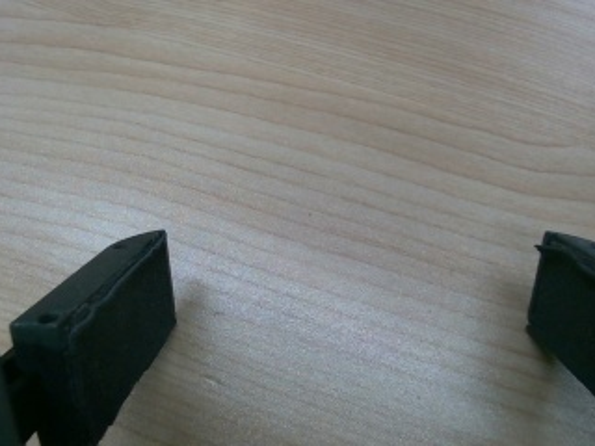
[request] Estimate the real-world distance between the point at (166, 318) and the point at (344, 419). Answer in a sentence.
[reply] The 3D distance between the point at (166, 318) and the point at (344, 419) comes to 5 cm.
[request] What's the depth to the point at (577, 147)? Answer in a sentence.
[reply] The point at (577, 147) sits 12 cm from the camera.
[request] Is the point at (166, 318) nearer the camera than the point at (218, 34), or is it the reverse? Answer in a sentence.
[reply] Of the point at (166, 318) and the point at (218, 34), nearest the camera position is the point at (166, 318).
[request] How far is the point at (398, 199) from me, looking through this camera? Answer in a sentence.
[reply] Looking through the camera, the point at (398, 199) is about 11 cm away.
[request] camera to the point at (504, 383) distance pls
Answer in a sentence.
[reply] In this image, the depth of the point at (504, 383) is roughly 9 cm.
